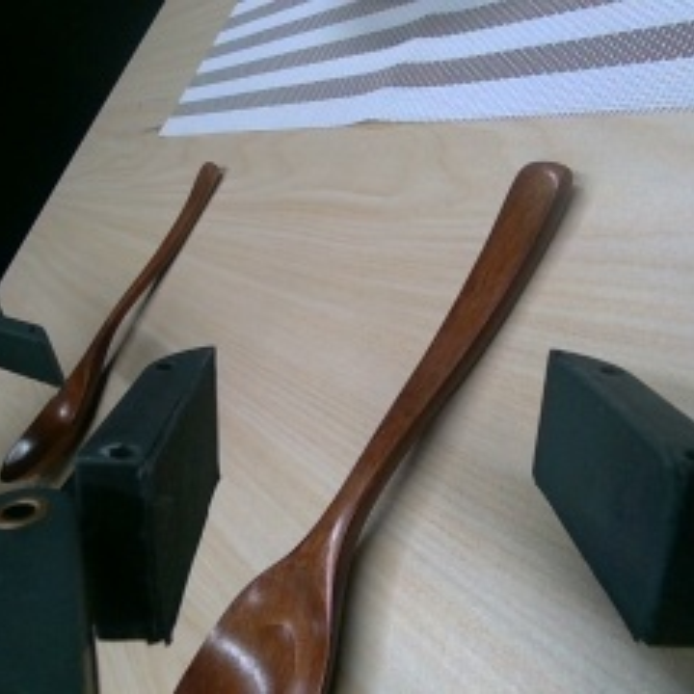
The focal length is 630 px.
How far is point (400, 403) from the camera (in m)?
0.156
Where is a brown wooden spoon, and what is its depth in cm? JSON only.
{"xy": [273, 640], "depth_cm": 14.9}
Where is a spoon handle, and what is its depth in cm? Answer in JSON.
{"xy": [527, 218], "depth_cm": 15.5}
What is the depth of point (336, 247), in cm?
22.1
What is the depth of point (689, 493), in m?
0.066
